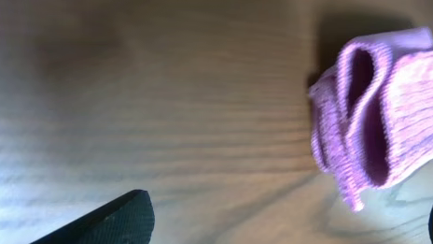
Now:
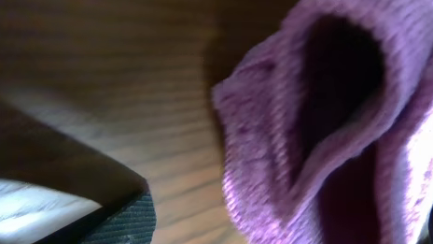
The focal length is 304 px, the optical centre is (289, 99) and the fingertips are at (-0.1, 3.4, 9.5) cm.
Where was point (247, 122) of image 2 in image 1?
[326, 97]
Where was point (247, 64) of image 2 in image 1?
[324, 76]
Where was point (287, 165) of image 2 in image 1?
[345, 111]
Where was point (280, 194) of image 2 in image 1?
[343, 126]
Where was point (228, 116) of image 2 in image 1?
[316, 97]
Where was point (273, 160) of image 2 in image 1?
[338, 113]
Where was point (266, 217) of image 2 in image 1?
[337, 142]
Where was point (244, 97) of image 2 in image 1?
[324, 88]
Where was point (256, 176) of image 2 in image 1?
[331, 121]
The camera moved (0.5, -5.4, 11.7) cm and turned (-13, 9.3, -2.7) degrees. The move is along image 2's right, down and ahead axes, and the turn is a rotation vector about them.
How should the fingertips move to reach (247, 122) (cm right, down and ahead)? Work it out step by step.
In image 1: (326, 97)
Lens distortion: small
With the camera's turn undone = (326, 97) rotated by (13, -9.3, 2.7) degrees = (278, 27)
Parallax in y = 27 - 122 = -95 px
Pixels from centre = 27 - 99 = -72 px
Depth = (focal length * move down - pixels from centre * move ahead) / parallax = (304 * (-5.4) - (-72) * 11.7) / (-95) = (-1641.6 - (-842.4)) / (-95) = -799.2 / (-95) = 8.4 cm
Right of the camera = (x - centre x) * depth / focal length = (247 - 289) * 8.4 / 304 = -1.2 cm
Down from the camera = (y - centre y) * depth / focal length = (122 - 99) * 8.4 / 304 = 0.6 cm
Offset = (right, down, depth) - fingertips = (-1.2, 0.6, 8.4) - (-0.1, 3.4, 9.5) = (-1.1, -2.8, -1.1) cm
Between the fingers? no
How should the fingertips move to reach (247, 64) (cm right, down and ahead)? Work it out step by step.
In image 1: (324, 76)
Lens distortion: small
With the camera's turn undone = (324, 76) rotated by (13, -9.3, 2.7) degrees = (278, 5)
Parallax in y = 5 - 64 = -59 px
Pixels from centre = 5 - 99 = -94 px
Depth = (focal length * move down - pixels from centre * move ahead) / parallax = (304 * (-5.4) - (-94) * 11.7) / (-59) = (-1641.6 - (-1099.8)) / (-59) = -541.8 / (-59) = 9.2 cm
Right of the camera = (x - centre x) * depth / focal length = (247 - 289) * 9.2 / 304 = -1.3 cm
Down from the camera = (y - centre y) * depth / focal length = (64 - 99) * 9.2 / 304 = -1.1 cm
Offset = (right, down, depth) - fingertips = (-1.3, -1.1, 9.2) - (-0.1, 3.4, 9.5) = (-1.2, -4.5, -0.3) cm
Between the fingers? no
